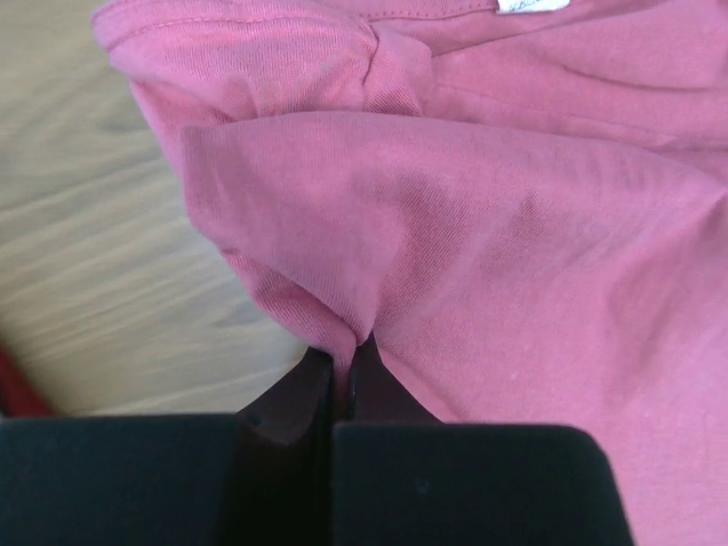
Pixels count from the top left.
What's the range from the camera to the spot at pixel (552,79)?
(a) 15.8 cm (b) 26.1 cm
(a) 15.8 cm
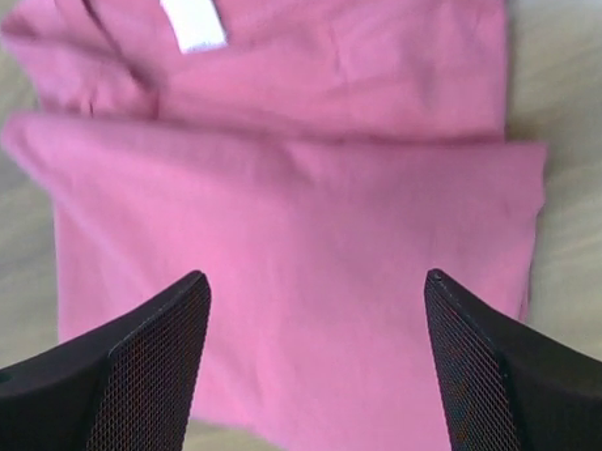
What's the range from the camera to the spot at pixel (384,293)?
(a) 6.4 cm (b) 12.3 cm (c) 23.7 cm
(c) 23.7 cm
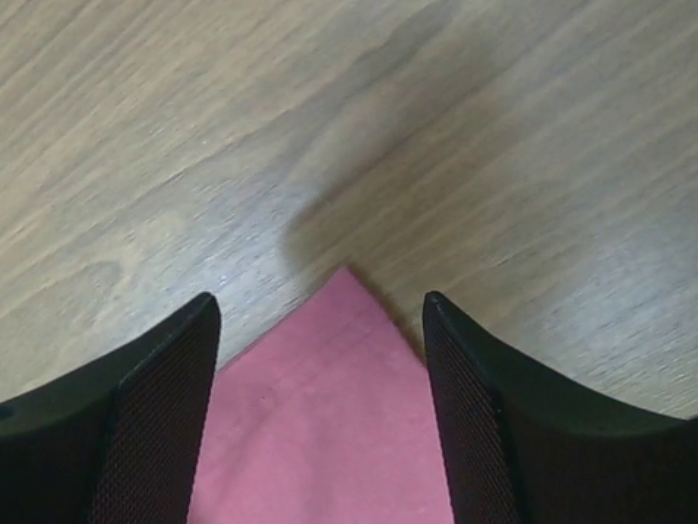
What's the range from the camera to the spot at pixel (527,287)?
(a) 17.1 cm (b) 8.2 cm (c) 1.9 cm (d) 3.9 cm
(a) 17.1 cm
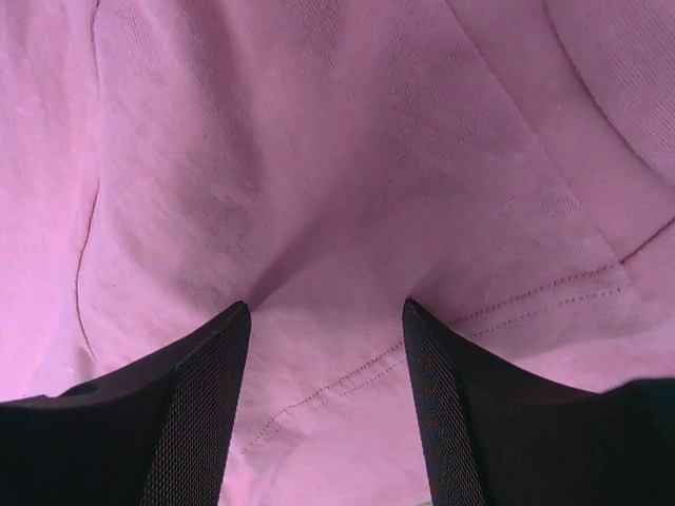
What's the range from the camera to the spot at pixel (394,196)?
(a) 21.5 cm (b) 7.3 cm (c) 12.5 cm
(c) 12.5 cm
